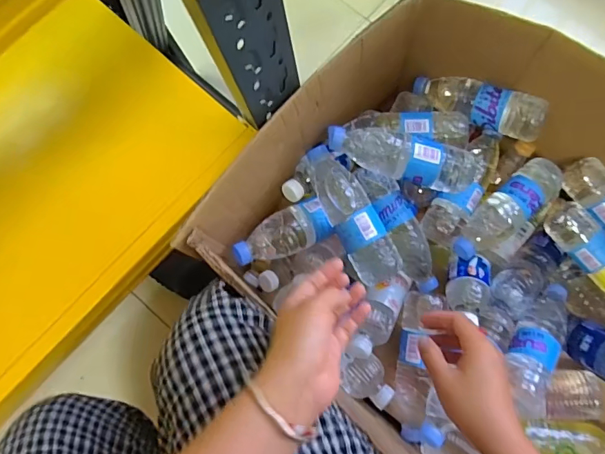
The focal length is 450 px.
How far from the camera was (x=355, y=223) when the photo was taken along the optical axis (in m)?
0.616

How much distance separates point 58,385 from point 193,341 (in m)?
0.649

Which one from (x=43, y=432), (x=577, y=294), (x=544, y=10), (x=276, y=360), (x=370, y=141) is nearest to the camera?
(x=276, y=360)

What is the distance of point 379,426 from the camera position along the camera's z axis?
63.1 cm

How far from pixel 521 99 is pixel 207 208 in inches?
18.91

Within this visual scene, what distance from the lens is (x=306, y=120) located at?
0.609 meters

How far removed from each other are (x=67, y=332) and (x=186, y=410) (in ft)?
0.789

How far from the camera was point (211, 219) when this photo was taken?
56.3cm

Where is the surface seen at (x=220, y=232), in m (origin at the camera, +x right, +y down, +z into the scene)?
(-0.106, 0.006, 0.613)

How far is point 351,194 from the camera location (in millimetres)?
625

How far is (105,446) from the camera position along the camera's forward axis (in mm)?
518

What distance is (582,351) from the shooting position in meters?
0.605

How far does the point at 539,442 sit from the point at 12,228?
2.516 ft

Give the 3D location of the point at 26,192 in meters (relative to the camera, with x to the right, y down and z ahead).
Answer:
(-0.369, -0.047, 0.657)

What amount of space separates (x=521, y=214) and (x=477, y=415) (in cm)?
36.1

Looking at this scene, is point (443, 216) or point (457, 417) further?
point (443, 216)

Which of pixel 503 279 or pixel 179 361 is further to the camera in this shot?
pixel 503 279

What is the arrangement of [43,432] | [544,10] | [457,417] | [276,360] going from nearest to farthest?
[276,360], [457,417], [43,432], [544,10]

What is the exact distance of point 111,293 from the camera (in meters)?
0.572

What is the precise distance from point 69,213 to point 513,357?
661mm

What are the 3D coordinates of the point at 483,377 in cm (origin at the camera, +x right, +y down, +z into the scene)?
(15.8, 13.1, 38.2)

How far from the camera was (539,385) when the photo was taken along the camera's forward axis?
0.566 meters

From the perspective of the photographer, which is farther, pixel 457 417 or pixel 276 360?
pixel 457 417
